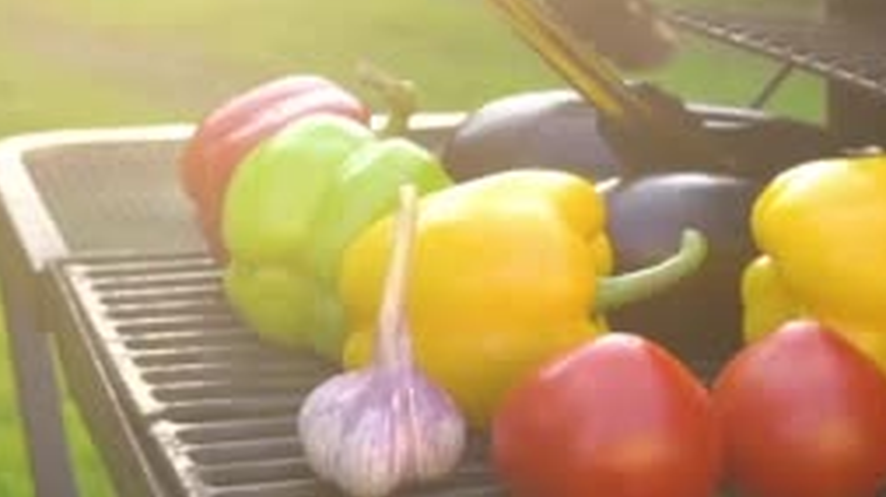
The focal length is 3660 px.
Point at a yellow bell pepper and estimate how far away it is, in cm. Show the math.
Pixel: (499, 281)
Edge pixels: (344, 320), (695, 232)
Size in the image = sqrt((695 - 344)^2 + (320 - 232)^2) = 362 px
Actual size: about 12.3 cm
Depth = focal length * actual size / size in the image = 3660 * 12.3 / 362 = 124.4 cm
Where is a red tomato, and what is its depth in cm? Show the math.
Pixel: (611, 435)
Edge pixels: (492, 432), (719, 442)
Size in the image = sqrt((719 - 492)^2 + (442 - 432)^2) = 227 px
Actual size: about 7.2 cm
Depth = focal length * actual size / size in the image = 3660 * 7.2 / 227 = 116.1 cm
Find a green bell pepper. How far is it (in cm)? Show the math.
Pixel: (313, 222)
Edge pixels: (250, 323), (397, 110)
Size in the image = sqrt((397 - 250)^2 + (323 - 110)^2) = 259 px
Actual size: about 9.4 cm
Depth = focal length * actual size / size in the image = 3660 * 9.4 / 259 = 132.8 cm
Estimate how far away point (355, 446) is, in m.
1.160
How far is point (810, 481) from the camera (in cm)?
116.4
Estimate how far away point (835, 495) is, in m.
1.169
